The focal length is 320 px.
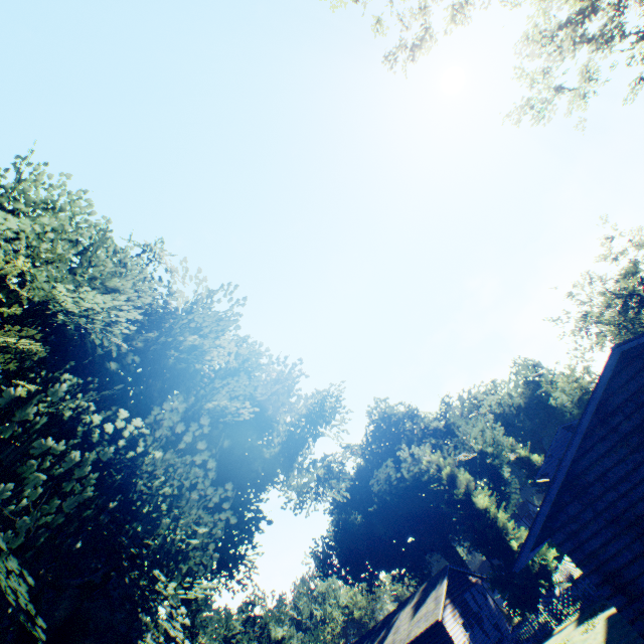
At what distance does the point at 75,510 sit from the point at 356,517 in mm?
34836

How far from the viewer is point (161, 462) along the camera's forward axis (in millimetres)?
15820

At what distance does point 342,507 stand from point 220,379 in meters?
28.8

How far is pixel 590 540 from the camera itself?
8.44m

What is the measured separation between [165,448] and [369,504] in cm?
3132

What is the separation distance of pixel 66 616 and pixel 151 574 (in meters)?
3.48

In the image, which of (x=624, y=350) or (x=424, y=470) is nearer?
(x=624, y=350)

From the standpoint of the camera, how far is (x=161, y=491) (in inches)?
583

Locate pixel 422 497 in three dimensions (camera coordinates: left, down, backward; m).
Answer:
(-12.33, 21.63, -39.66)

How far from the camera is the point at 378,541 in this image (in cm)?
3888

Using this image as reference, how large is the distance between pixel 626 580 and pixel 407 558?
35426mm

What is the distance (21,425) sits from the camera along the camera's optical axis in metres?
13.7

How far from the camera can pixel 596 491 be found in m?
8.66

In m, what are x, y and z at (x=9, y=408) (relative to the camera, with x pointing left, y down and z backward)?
(12.74, 3.51, -13.12)

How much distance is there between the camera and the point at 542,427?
7756cm

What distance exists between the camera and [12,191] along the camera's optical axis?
19219 millimetres

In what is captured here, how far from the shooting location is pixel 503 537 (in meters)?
29.9

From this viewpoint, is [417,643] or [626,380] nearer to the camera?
[626,380]

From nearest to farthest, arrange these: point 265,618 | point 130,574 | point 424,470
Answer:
point 130,574, point 424,470, point 265,618

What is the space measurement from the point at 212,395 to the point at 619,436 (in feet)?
68.2

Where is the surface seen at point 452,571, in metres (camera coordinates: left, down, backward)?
(-11.75, 22.45, -29.03)

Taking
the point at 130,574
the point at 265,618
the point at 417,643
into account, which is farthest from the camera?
the point at 265,618
